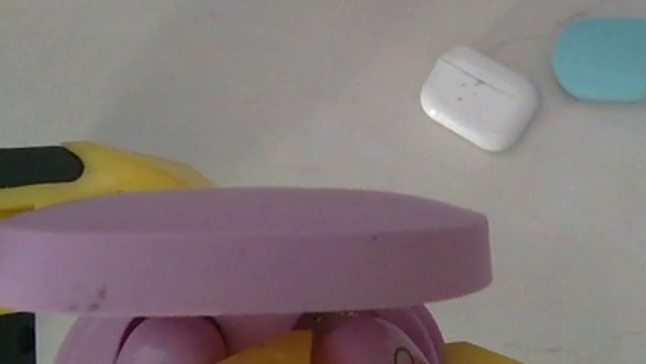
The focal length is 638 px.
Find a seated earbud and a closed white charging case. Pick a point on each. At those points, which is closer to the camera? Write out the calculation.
Seated earbud: at (154, 358), depth: about 8.4 cm
Closed white charging case: at (478, 96), depth: about 33.6 cm
Compare the depths: 8.4 < 33.6
Answer: seated earbud
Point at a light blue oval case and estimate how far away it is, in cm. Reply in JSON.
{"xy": [614, 57], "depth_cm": 31.6}
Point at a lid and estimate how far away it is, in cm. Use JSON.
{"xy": [241, 249], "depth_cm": 6.1}
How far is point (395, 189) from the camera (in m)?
0.363
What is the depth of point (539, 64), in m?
0.351
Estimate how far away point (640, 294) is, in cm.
31.8
